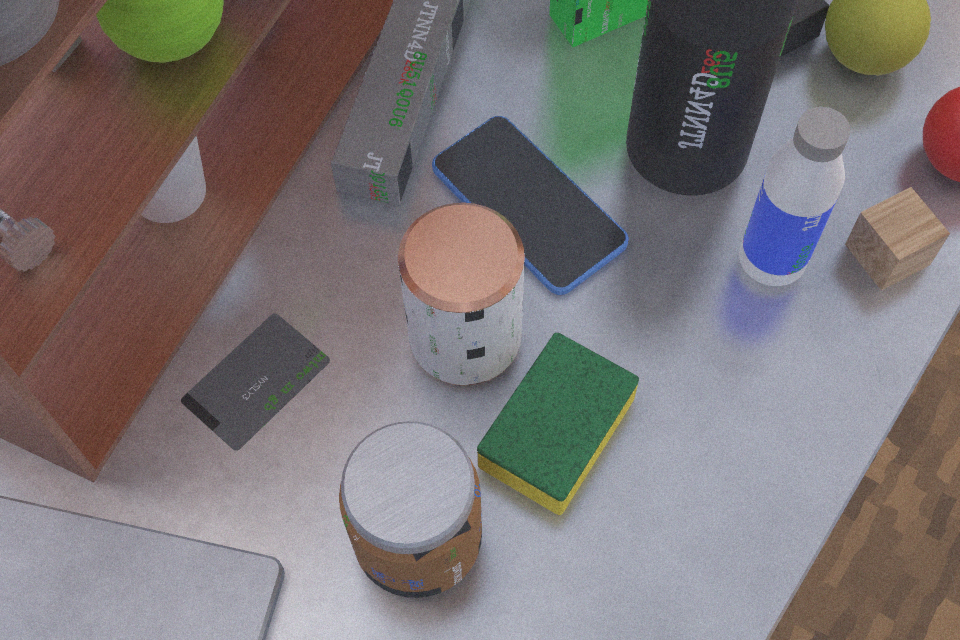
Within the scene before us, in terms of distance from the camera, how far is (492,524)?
2.471 feet

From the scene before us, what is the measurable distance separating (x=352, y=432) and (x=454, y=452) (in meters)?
0.130

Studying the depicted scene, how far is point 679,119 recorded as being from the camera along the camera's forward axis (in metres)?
0.790

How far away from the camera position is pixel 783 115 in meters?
0.891

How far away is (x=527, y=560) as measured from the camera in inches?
29.24

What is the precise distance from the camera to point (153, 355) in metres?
0.802

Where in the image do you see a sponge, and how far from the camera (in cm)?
[557, 422], 74.9 cm

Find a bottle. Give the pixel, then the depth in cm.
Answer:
[796,199], 73.6 cm

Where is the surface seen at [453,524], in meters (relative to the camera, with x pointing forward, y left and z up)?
(0.653, 0.014, -0.109)

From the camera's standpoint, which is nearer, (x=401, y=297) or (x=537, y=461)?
(x=537, y=461)

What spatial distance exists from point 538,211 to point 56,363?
1.102 ft

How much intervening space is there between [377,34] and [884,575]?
84.0cm

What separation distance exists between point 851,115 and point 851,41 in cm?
5.4

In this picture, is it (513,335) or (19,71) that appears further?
(513,335)

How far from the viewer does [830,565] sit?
53.52 inches

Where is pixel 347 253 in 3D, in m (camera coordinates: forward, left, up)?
(0.843, 0.091, 0.046)

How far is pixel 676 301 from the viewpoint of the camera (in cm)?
82.3

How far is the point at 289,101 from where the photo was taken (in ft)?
2.935
